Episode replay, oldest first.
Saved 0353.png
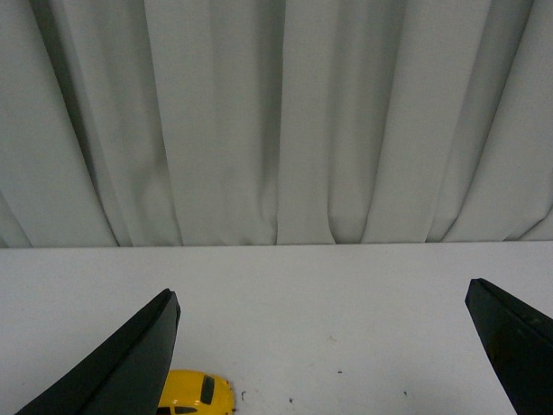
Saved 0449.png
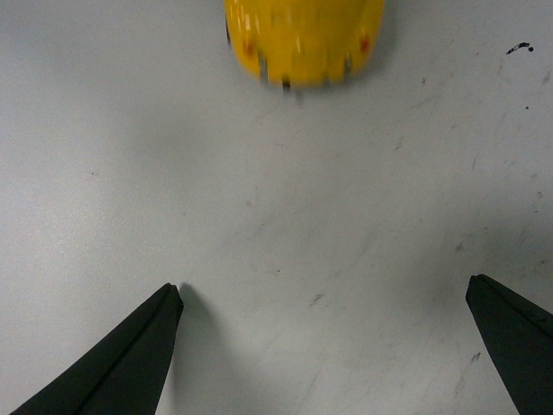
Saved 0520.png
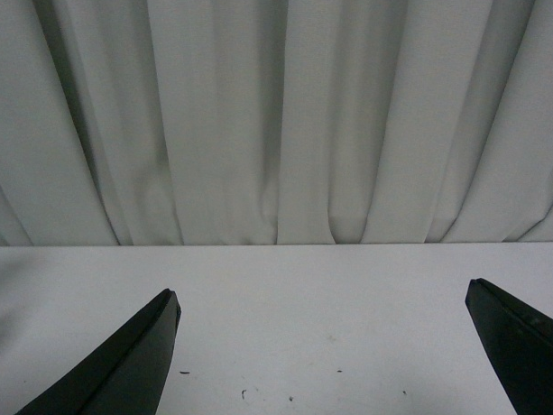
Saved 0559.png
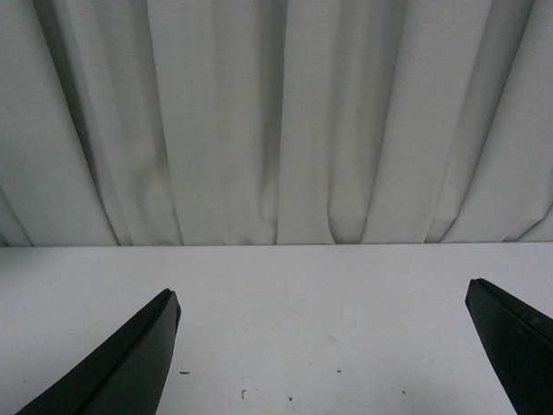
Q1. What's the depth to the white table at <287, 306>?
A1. It's 17.8 in away.

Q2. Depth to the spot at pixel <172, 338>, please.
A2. Estimated at 3.9 in.

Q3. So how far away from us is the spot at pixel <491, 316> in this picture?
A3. Depth: 3.4 in.

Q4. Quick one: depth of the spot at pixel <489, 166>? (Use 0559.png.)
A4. Around 18.1 in.

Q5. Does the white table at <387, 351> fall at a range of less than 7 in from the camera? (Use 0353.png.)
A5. No.

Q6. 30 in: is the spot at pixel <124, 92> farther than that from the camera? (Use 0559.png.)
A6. No.

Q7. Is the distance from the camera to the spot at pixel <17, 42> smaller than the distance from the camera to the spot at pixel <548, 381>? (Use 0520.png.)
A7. No.

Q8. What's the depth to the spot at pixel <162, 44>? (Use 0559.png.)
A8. It's 14.8 in away.

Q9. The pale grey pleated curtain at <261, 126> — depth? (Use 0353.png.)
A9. It's roughly 17.3 in from the lens.

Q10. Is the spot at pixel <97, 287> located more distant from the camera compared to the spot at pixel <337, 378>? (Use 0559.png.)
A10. Yes.

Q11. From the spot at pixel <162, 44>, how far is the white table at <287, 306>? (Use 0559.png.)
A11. Roughly 13.1 in.

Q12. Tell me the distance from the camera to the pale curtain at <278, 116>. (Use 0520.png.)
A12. 17.5 in.

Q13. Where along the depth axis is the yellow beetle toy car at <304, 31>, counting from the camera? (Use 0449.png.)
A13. Close to 3.6 in.

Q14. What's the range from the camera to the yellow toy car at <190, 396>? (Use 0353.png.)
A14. I'd say 12.6 in.

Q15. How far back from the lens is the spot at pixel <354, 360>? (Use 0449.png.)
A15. 4.2 in from the camera.

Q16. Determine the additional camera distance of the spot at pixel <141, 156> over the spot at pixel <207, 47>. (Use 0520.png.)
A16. Around 3.4 in, I think.

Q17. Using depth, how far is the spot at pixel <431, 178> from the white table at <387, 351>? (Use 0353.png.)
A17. 8.8 in

